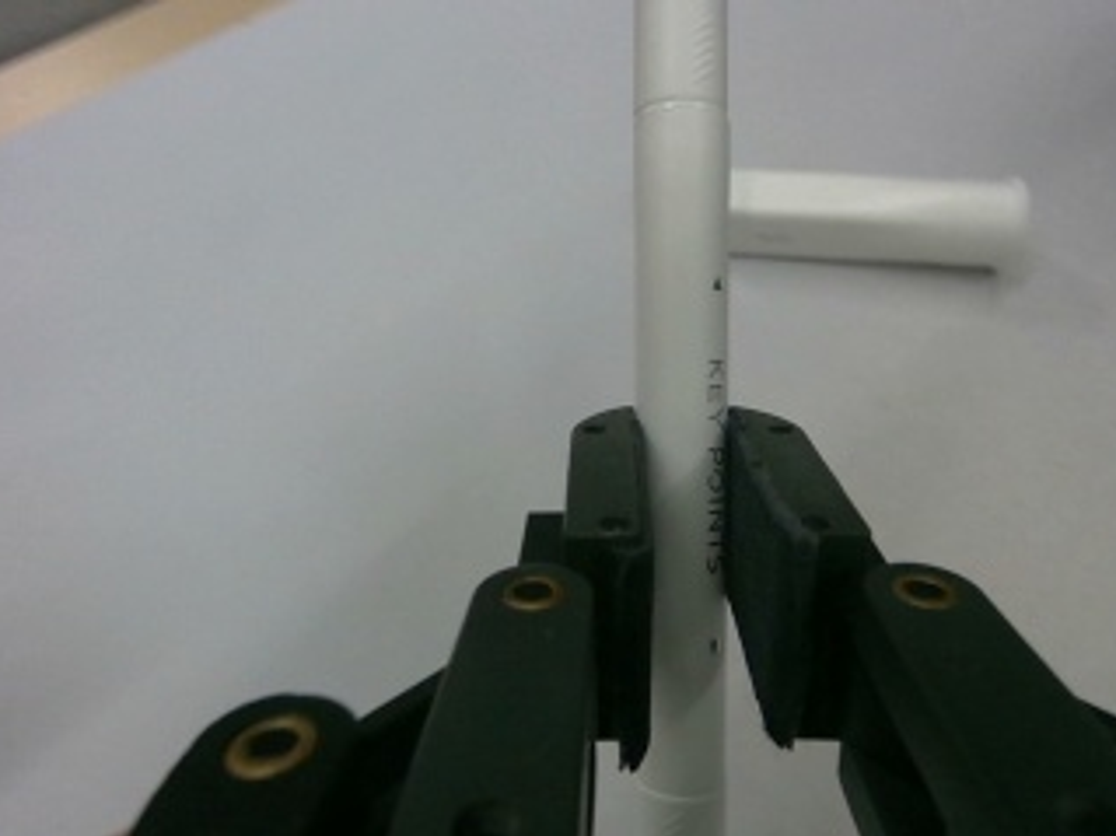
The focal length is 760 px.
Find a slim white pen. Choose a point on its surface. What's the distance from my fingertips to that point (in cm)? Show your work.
Where the fingertips would meet: at (684, 470), depth ≈ 11.4 cm
Slim white pen: at (694, 463), depth ≈ 9.5 cm
Ahead = object depth - fingertip depth = 9.5 - 11.4 = -1.9 cm
Right of the fingertips ≈ 0.0 cm
Down from the fingertips ≈ -0.2 cm
Straight-line distance = √(ahead² + right² + down²) = √((-1.9)² + 0.0² + (-0.2)²) = 1.9 cm
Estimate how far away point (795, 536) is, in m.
0.076
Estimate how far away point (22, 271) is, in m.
0.258
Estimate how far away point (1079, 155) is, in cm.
26.5
